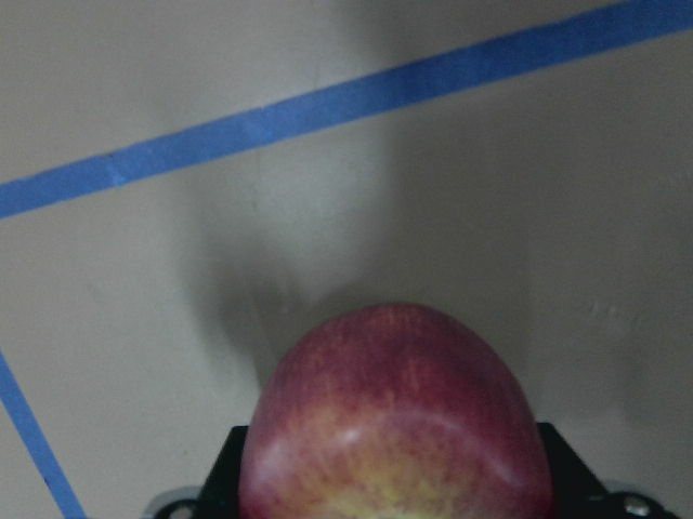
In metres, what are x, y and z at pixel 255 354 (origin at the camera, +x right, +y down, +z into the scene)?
(-0.033, 0.032, 0.168)

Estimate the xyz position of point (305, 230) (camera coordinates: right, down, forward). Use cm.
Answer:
(-1.5, -0.8, 15.1)

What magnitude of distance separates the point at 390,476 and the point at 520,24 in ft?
0.373

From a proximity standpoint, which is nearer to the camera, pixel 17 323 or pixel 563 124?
pixel 563 124

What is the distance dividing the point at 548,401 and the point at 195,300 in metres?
0.118

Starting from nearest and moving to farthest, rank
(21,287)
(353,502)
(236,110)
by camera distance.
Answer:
(353,502)
(236,110)
(21,287)

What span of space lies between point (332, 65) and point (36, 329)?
5.24 inches

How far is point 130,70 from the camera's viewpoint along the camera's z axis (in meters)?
0.137

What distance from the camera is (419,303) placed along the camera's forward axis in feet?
0.513

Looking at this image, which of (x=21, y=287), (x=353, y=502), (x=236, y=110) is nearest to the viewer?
(x=353, y=502)

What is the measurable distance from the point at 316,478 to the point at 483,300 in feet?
0.234

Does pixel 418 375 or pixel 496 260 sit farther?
pixel 496 260

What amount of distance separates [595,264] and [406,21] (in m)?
0.085

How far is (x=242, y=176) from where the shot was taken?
0.146 meters

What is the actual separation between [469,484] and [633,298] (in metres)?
0.075

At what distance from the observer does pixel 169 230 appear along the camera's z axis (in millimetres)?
152

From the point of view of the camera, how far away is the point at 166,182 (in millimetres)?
148

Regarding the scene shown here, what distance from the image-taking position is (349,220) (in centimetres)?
14.9

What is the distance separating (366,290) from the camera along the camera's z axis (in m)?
0.157

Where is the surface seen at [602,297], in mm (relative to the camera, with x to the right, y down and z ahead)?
(73, 11, 149)

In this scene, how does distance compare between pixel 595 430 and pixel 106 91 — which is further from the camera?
pixel 595 430

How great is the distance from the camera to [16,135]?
0.146 m

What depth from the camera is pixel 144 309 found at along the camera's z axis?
164 mm
